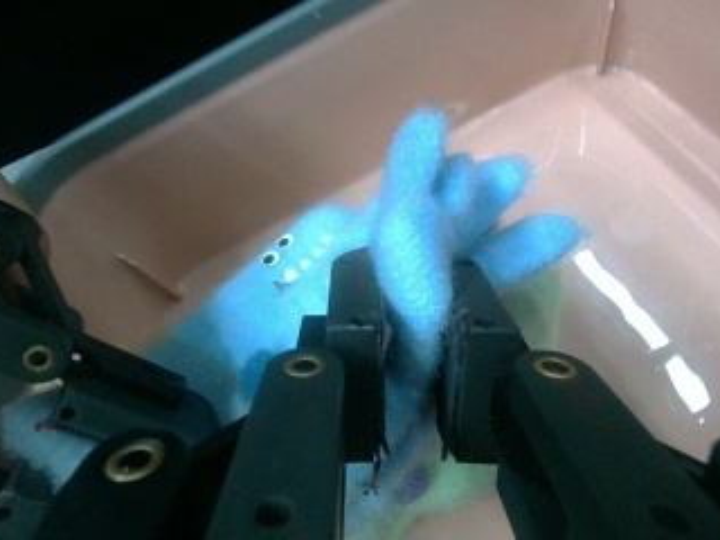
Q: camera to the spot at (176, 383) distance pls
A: Roughly 9.2 cm
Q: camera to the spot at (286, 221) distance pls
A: Roughly 23.3 cm
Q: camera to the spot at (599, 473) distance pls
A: Roughly 5.1 cm
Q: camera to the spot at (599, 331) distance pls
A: Roughly 17.7 cm
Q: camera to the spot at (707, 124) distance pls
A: Roughly 19.8 cm
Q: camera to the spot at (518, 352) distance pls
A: Roughly 7.6 cm
